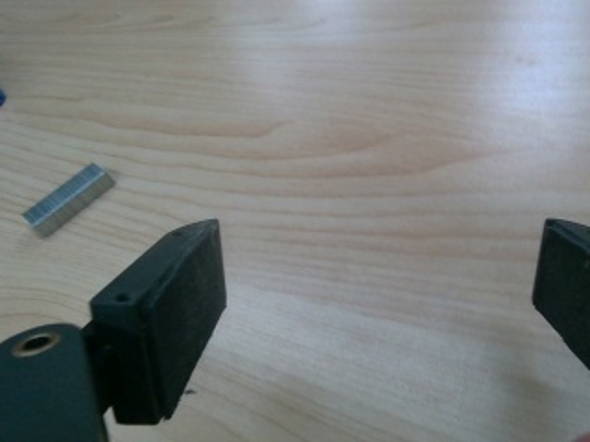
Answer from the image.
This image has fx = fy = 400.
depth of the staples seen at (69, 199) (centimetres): 17
